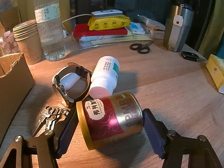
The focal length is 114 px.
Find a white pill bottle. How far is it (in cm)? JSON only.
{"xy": [105, 75], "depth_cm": 16.8}
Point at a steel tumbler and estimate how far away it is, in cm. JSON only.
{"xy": [177, 28], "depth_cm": 26.0}
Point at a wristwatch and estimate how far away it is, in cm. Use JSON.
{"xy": [70, 85], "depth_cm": 19.1}
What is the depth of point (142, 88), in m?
0.202
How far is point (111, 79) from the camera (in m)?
0.166
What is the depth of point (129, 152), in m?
0.119
